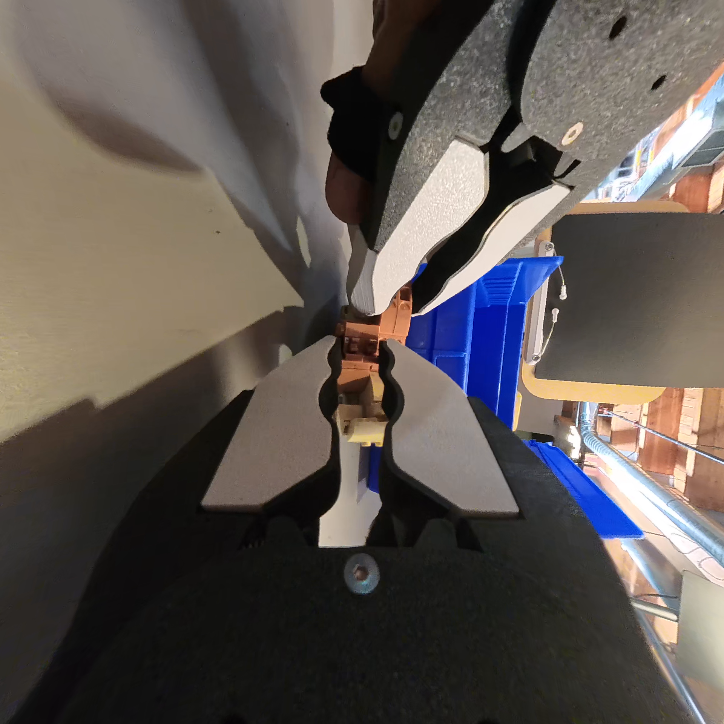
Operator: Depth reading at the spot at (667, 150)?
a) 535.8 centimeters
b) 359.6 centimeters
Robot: b
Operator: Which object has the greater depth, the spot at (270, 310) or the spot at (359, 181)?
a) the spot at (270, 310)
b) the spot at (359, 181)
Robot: a
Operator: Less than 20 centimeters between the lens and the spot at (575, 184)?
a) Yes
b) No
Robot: a
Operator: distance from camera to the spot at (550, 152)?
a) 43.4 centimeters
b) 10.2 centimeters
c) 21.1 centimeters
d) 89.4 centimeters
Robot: b
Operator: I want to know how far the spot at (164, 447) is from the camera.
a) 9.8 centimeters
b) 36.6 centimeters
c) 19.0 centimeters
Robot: a
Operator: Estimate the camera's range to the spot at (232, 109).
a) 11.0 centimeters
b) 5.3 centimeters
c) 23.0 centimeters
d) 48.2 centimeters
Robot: a
